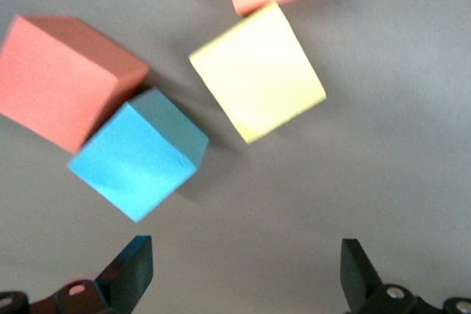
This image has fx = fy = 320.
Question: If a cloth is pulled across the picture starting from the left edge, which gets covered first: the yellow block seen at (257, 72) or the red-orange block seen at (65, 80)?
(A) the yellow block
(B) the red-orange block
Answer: B

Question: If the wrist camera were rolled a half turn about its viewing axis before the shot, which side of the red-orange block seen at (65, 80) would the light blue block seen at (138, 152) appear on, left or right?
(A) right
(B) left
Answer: B

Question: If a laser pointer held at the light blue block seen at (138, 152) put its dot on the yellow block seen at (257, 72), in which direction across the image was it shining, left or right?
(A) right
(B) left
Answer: A

